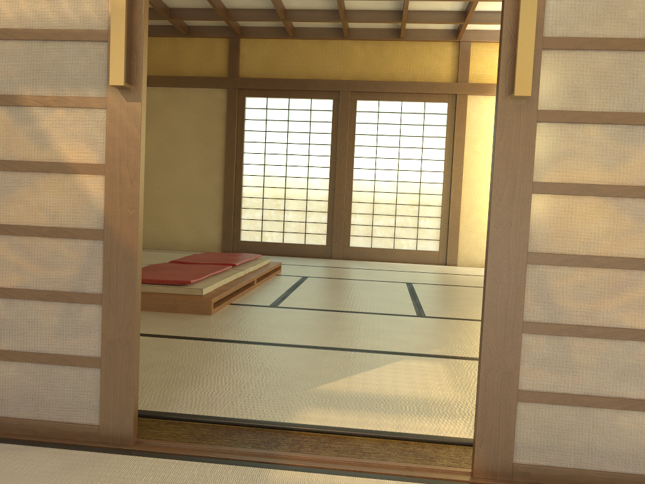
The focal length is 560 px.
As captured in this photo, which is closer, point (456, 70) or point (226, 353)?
point (226, 353)

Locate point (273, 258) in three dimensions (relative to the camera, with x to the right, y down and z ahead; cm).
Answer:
(-62, 21, 714)

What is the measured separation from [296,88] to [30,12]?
6038mm

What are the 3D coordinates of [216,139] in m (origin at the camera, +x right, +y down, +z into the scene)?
(-1.45, -1.40, 7.62)

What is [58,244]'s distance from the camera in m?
1.57

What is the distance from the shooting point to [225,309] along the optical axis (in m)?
3.63

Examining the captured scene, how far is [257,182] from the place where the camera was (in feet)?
24.9

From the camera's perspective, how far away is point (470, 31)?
7121 mm

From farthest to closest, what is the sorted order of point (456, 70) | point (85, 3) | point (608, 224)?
point (456, 70)
point (85, 3)
point (608, 224)

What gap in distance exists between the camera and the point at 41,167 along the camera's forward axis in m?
1.55

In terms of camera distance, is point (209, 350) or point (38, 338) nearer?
point (38, 338)

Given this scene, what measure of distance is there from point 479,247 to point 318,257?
2.14 m

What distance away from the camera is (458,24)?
22.9ft

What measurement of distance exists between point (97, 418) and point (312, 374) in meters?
0.94

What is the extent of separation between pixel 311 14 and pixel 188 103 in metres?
2.11

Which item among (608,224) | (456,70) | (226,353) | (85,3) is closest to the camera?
(608,224)

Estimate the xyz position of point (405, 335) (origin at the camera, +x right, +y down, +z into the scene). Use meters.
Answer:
(0.46, 0.52, 3.11)

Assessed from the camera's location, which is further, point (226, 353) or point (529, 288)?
point (226, 353)

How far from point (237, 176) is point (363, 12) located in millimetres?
2653

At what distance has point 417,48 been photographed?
23.9 feet

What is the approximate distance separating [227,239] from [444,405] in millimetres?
5917

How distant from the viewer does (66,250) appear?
157 cm

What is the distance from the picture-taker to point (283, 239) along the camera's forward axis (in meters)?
7.61
